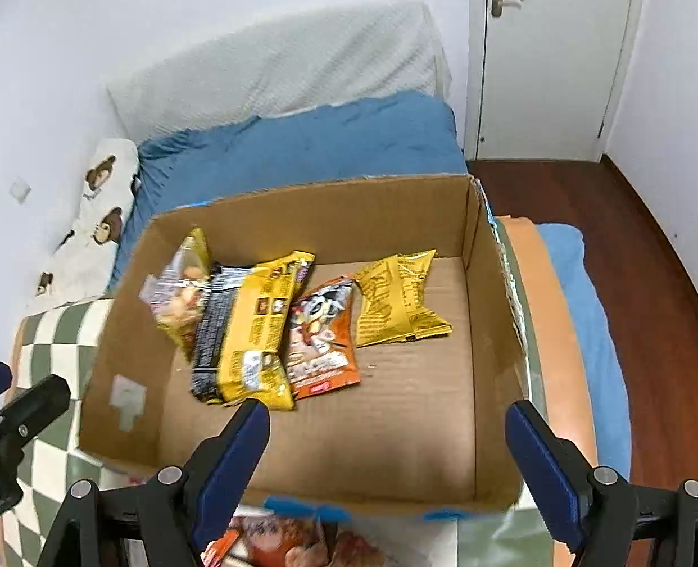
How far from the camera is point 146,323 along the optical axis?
31.6 centimetres

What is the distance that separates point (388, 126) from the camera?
3.774ft

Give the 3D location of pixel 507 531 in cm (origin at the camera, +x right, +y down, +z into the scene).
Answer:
(11.9, 19.2, 19.7)

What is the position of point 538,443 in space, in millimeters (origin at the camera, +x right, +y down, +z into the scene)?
(50, 43, 75)

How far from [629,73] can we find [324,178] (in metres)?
1.687

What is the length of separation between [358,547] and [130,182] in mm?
1453

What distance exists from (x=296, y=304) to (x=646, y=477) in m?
1.249

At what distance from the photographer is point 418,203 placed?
291 millimetres

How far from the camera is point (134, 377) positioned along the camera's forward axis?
0.289 m

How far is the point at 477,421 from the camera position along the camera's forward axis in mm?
248

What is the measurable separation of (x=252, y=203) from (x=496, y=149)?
1749mm

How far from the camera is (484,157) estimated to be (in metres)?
1.709

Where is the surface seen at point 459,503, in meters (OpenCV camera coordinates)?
(0.083, 0.171, 0.221)

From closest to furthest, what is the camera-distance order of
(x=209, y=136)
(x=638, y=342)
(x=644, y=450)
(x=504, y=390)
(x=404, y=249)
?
(x=504, y=390)
(x=404, y=249)
(x=644, y=450)
(x=638, y=342)
(x=209, y=136)

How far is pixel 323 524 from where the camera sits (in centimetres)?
23.1

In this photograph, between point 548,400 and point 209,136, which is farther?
point 209,136

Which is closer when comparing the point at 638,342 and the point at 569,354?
the point at 569,354

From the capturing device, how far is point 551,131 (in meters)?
1.525

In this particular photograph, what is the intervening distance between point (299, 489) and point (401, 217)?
25.4 centimetres

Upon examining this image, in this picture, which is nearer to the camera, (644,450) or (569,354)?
(569,354)

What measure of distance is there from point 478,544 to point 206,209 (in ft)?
1.253

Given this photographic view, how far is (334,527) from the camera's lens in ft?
0.749

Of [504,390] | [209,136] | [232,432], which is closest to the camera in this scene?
[232,432]
